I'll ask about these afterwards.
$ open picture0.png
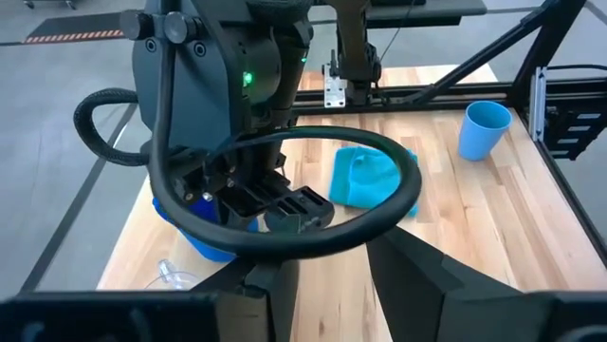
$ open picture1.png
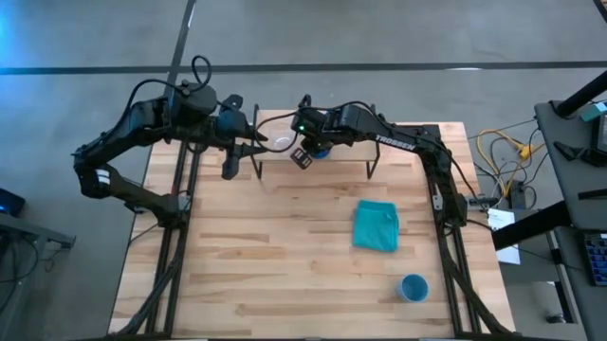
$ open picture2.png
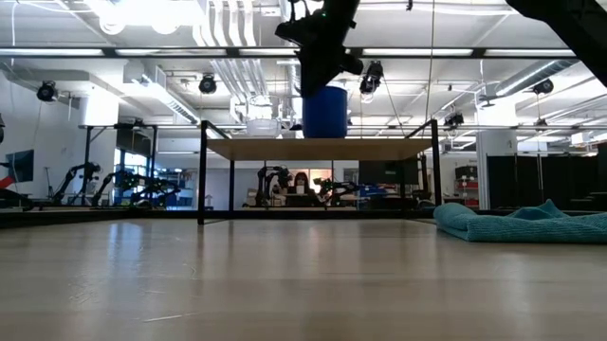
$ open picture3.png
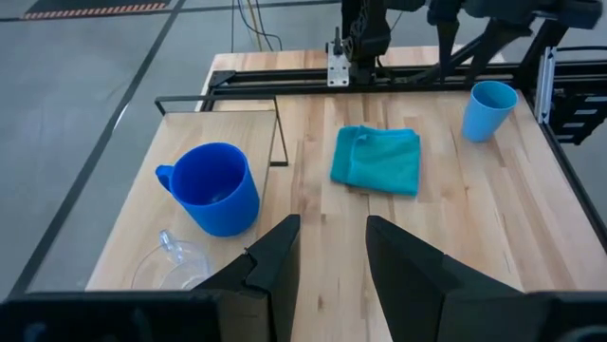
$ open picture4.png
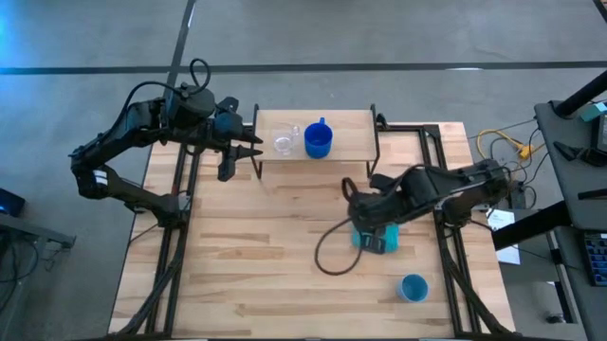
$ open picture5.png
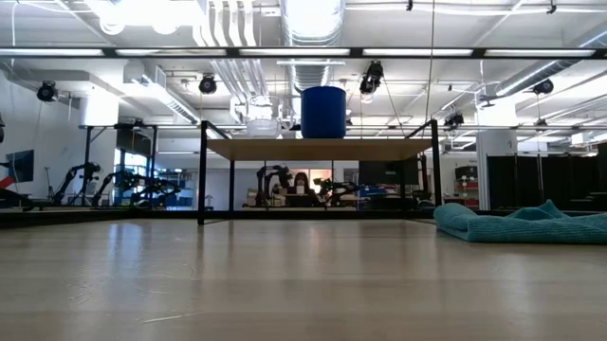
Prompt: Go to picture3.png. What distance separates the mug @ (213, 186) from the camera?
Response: Somewhere near 39.3 cm.

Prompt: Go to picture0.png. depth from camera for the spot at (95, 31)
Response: About 311.5 cm.

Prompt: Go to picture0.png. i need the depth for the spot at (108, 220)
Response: 164.1 cm from the camera.

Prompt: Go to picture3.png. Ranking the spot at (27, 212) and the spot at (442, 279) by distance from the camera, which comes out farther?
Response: The more distant is the spot at (27, 212).

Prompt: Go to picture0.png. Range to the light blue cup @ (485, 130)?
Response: The camera is 55.2 cm from the light blue cup @ (485, 130).

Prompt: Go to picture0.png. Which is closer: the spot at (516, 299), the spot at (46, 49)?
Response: The spot at (516, 299) is closer.

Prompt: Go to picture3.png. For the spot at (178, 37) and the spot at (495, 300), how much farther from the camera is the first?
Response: Estimated 256.2 cm.

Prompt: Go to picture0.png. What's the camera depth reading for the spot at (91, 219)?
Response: Looks like 165.8 cm.

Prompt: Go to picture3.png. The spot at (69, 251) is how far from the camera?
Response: It's 149.4 cm away.

